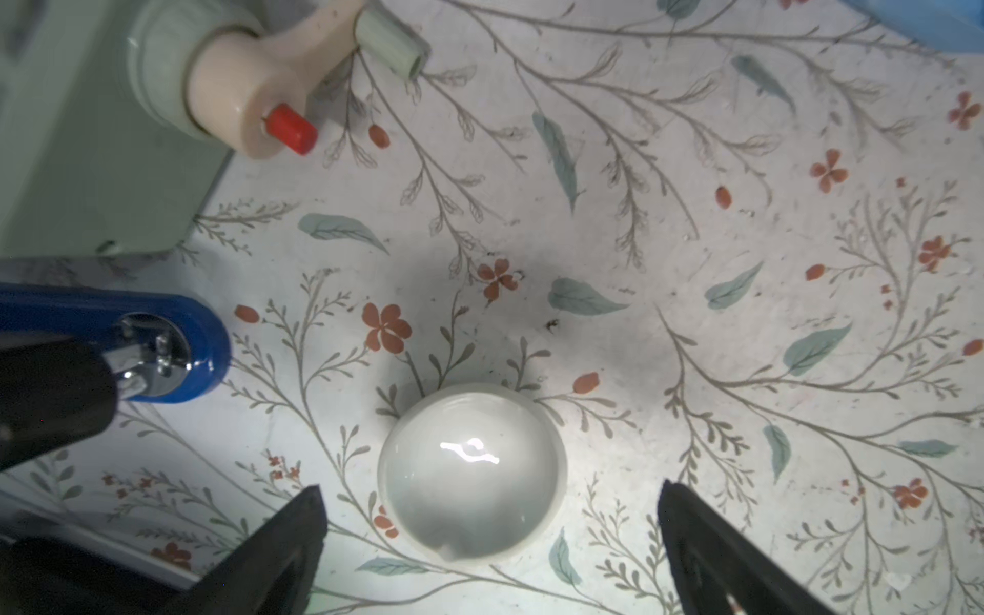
the small white dish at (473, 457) left-right offset from the jaws: 6mm to the left
end effector to the small white dish axial: 33mm
